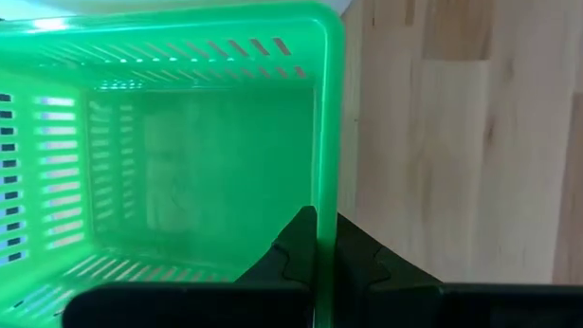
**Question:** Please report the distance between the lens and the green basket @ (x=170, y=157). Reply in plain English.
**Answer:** The camera is separated from the green basket @ (x=170, y=157) by 194 millimeters.

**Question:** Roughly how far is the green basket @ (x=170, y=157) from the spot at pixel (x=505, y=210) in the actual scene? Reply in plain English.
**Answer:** Measured point to point, the green basket @ (x=170, y=157) and the spot at pixel (x=505, y=210) are 210 millimeters apart.

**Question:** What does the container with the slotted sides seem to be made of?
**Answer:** It seems to be made of plastic.

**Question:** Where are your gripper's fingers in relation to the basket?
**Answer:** On either side of its rim

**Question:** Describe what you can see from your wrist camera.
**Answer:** A bright green basket with slotted sides fills the left part of the view, and it looks empty. Your black gripper fingers are at the bottom, around the basket's right rim. To the right is a bare, light wooden surface, and part of something pale shows along the top edge.

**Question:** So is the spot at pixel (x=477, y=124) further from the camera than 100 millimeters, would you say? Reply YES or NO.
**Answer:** YES

